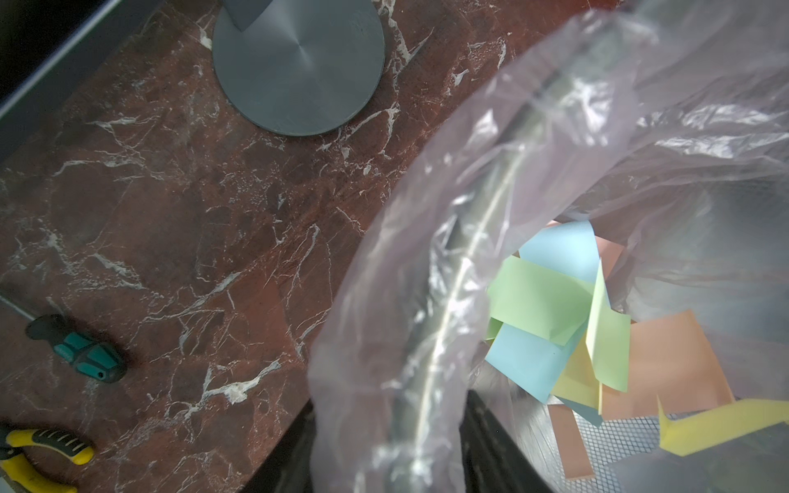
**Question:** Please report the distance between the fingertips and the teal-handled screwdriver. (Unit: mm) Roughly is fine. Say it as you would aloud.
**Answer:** three hundred fifty-nine millimetres

